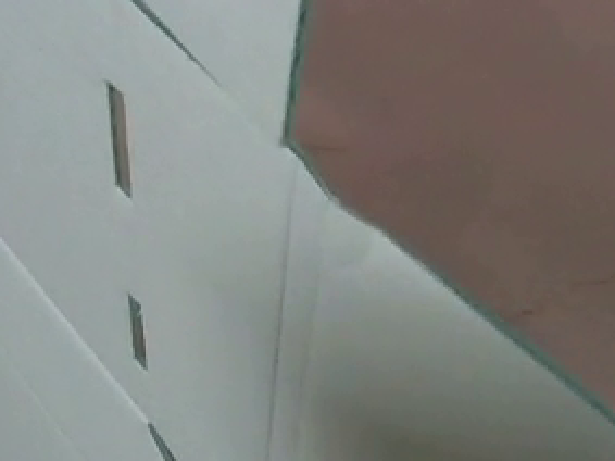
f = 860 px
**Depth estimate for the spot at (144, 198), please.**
approximately 13.1 centimetres

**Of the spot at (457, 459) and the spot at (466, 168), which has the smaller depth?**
the spot at (457, 459)

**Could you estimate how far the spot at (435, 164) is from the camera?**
approximately 32.3 centimetres

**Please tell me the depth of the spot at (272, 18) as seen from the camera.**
approximately 8.6 centimetres

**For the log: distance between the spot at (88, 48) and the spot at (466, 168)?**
approximately 20.7 centimetres

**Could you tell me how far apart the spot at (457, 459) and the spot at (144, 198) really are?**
approximately 6.3 centimetres

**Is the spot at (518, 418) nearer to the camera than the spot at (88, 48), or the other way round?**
the spot at (518, 418)

